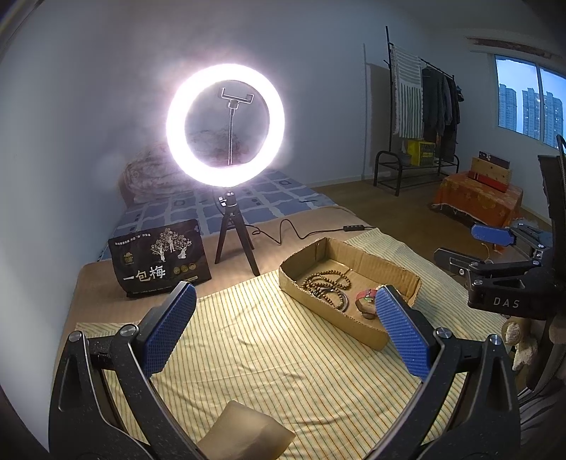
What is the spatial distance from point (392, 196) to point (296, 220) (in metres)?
1.428

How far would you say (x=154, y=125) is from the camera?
1.260 metres

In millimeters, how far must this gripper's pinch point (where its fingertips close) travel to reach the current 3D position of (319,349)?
270

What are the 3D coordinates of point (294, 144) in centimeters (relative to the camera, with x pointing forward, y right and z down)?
(183.0, 10.1, -69.2)

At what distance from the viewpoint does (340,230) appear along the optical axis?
0.681 m

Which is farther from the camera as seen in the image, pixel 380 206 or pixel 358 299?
pixel 380 206

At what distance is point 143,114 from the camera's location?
1.189 meters

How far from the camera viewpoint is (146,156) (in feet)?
3.166

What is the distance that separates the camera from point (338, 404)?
8.99 inches

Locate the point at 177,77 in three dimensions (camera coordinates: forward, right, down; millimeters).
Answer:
(1173, -760, -1051)

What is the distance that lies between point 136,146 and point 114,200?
2.042 feet

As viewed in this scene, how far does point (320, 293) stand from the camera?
427 millimetres

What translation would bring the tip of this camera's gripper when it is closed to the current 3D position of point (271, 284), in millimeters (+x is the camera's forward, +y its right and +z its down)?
(345, -27, 102)

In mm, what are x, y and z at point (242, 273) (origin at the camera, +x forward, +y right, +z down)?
(521, -101, 123)

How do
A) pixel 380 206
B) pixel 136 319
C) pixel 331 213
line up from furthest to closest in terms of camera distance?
1. pixel 380 206
2. pixel 331 213
3. pixel 136 319

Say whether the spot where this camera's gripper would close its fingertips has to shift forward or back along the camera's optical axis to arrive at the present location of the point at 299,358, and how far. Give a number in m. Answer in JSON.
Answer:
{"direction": "forward", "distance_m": 0.179}

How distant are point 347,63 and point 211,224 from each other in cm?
199.7

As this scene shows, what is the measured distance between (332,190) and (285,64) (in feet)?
4.053

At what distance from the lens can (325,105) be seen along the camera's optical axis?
1.766 meters

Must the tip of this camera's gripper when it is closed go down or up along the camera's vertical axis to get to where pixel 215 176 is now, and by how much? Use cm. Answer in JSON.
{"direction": "up", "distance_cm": 13.1}

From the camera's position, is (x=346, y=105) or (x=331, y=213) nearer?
(x=331, y=213)

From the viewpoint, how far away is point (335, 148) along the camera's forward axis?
2.003 m

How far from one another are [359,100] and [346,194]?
100.9cm

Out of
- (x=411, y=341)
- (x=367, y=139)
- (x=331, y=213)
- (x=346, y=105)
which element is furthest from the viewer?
(x=367, y=139)

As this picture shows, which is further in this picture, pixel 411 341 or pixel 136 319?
pixel 136 319

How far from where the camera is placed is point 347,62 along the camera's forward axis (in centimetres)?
162.6

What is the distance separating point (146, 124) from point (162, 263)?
1.338 meters
